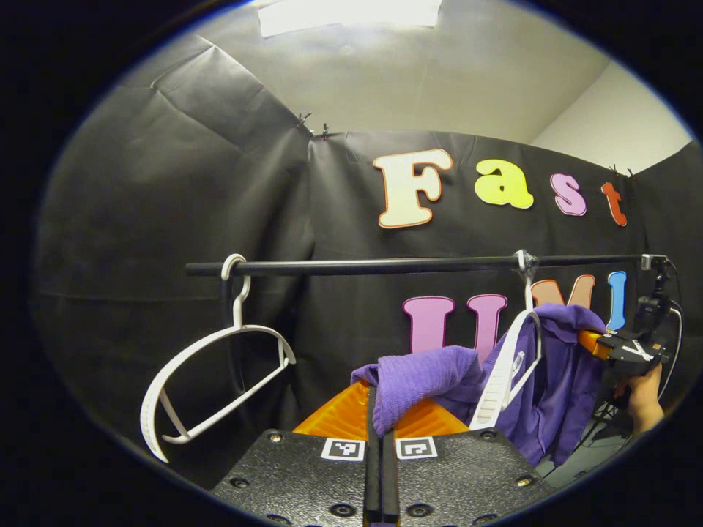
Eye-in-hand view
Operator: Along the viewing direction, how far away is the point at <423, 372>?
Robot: Approximately 10.8 cm
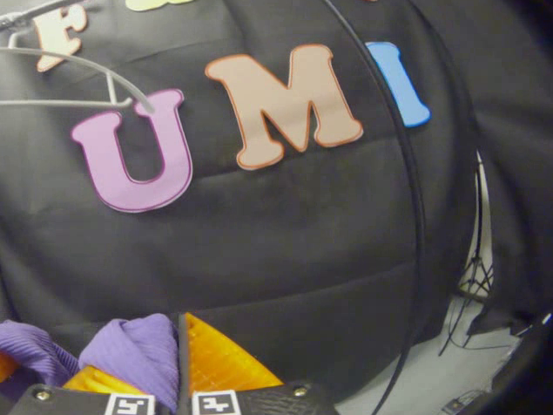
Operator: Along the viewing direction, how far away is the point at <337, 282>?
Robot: Approximately 67.9 cm
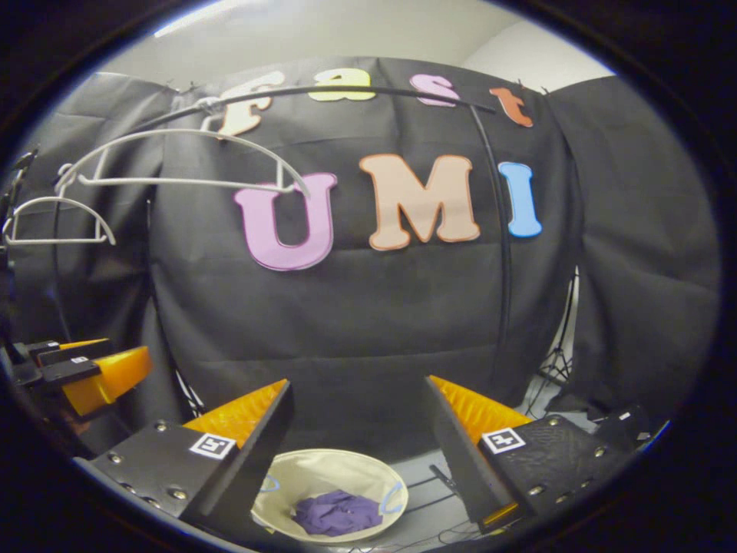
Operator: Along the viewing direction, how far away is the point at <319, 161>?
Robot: Approximately 63.1 cm
